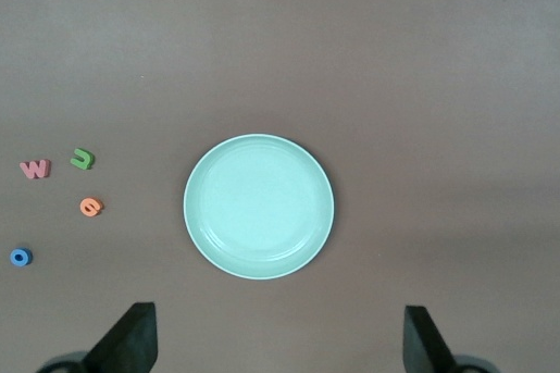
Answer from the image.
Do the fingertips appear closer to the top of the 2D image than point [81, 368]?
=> yes
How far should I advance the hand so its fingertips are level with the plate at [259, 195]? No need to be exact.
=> 41 centimetres
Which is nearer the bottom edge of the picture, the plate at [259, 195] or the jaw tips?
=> the jaw tips
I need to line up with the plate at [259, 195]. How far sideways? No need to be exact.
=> 6 centimetres to the left
